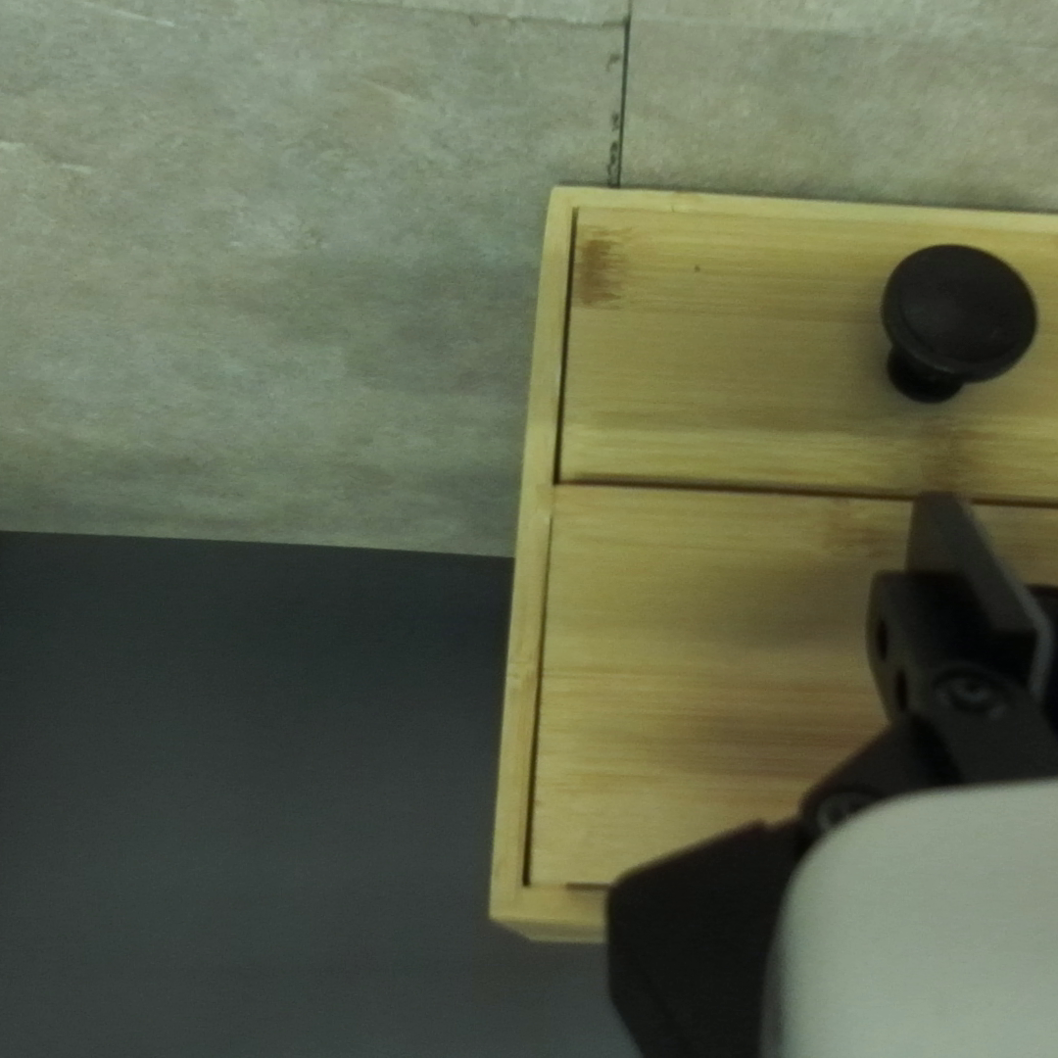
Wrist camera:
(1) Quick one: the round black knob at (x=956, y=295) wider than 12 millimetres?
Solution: Yes
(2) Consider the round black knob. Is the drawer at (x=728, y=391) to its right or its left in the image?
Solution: Left
